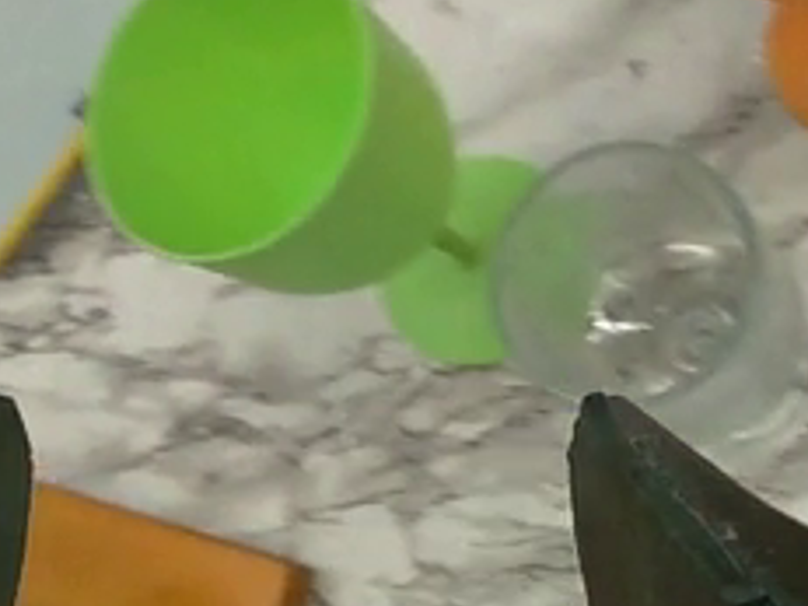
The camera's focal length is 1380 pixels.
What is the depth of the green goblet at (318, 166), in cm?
34.3
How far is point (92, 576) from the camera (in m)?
0.49
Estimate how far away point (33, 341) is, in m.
0.56
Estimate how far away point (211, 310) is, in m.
0.52
